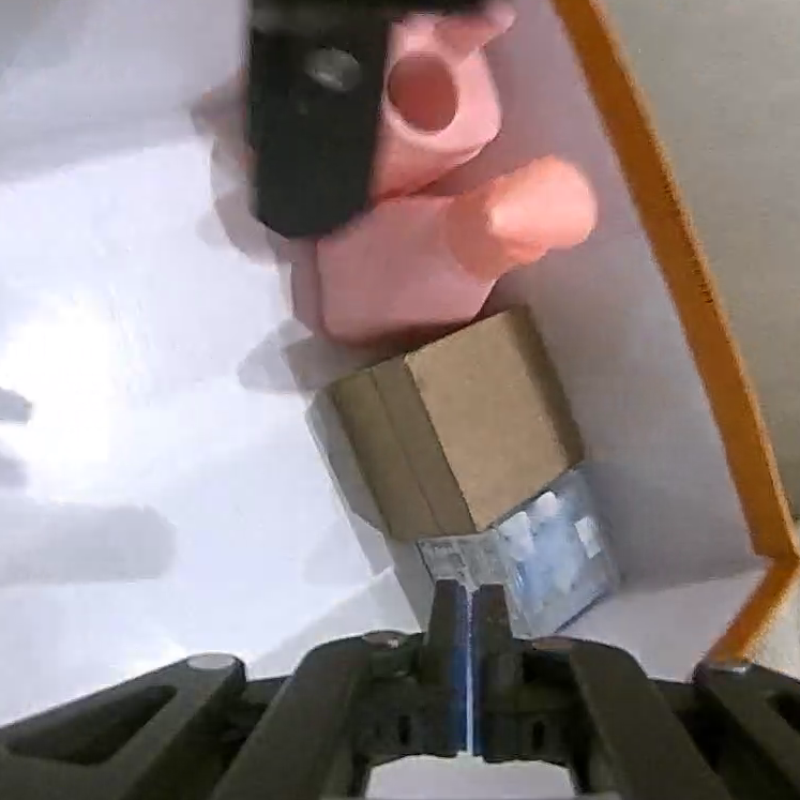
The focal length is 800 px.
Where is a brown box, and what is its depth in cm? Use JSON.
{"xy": [459, 427], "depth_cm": 21.3}
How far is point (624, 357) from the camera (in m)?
0.21
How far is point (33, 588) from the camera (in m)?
0.17
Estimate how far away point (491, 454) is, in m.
0.22
